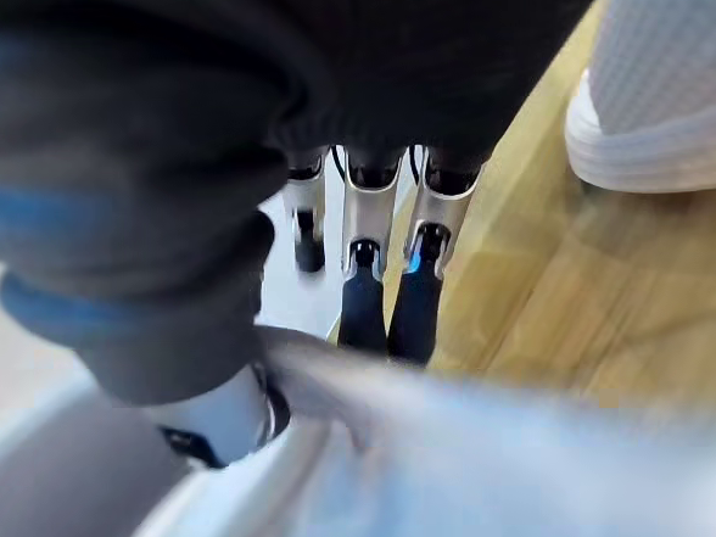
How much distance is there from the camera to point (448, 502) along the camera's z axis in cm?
7.7

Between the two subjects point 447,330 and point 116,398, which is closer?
point 116,398

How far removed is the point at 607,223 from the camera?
120mm

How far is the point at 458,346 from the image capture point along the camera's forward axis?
0.473 feet

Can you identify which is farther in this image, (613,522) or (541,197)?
(541,197)

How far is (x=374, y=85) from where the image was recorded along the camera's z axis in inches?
2.04

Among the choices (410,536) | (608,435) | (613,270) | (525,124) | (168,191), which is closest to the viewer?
(168,191)

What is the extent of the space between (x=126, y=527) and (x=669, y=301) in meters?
0.152

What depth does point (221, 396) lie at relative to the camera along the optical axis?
0.060 m

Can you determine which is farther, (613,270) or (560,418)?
(613,270)

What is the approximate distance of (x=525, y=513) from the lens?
0.224 feet

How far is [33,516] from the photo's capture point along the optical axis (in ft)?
0.239

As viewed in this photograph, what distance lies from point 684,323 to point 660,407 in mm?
23

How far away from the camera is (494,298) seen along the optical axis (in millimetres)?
138

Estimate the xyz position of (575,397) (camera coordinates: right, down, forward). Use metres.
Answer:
(0.064, 0.038, 0.110)

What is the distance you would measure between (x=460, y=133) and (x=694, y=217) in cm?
8.0

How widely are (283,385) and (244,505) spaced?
0.162 feet

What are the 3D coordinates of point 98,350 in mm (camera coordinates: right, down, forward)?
(-34, 11, 46)

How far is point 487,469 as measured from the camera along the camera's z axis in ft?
0.216

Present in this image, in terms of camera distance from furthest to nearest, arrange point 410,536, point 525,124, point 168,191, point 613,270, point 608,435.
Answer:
point 525,124 → point 613,270 → point 410,536 → point 608,435 → point 168,191

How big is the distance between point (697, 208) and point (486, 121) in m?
0.076

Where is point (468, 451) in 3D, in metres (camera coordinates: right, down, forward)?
(0.020, 0.034, 0.068)

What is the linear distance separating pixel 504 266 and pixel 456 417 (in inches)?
2.99
